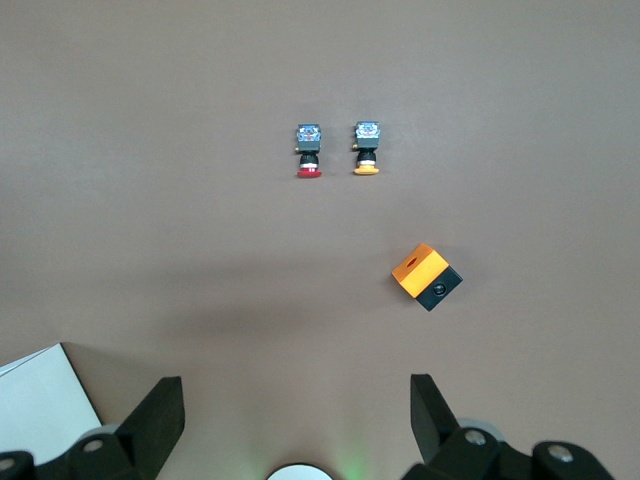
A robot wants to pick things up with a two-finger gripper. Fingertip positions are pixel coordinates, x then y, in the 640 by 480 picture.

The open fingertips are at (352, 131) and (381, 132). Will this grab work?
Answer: Yes

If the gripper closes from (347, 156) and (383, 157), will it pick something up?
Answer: Yes

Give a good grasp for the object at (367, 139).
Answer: [[347, 148], [383, 148]]

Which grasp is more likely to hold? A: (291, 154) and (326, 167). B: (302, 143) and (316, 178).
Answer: A

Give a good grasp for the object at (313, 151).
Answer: [[293, 151], [326, 151]]

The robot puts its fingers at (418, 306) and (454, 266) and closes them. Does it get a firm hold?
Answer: Yes

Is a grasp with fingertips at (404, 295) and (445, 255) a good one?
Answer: Yes

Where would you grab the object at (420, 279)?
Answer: [[401, 291], [452, 263]]

